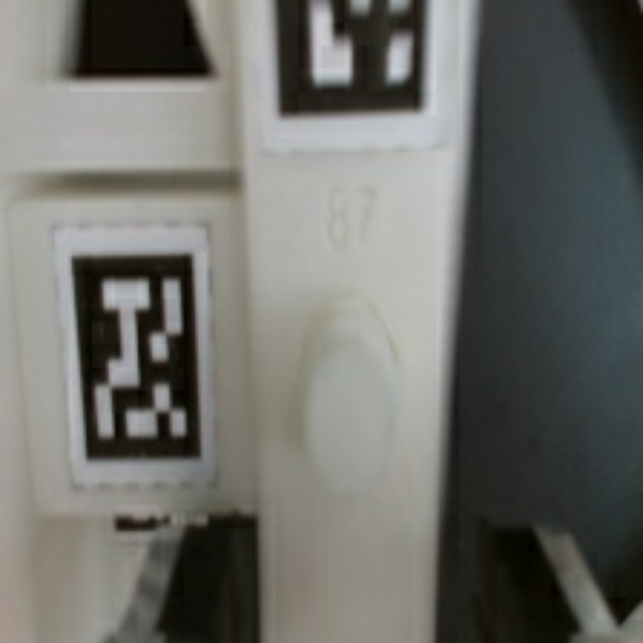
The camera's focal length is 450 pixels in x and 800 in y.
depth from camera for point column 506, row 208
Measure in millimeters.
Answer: ~169 millimeters
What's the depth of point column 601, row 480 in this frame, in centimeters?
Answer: ~18.2 centimeters
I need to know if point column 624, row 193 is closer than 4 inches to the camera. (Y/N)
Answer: N
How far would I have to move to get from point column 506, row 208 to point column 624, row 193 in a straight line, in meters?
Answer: ~0.043 meters
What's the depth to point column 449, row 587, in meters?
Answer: ~0.189 meters
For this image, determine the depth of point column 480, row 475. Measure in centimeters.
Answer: ~18.2 centimeters
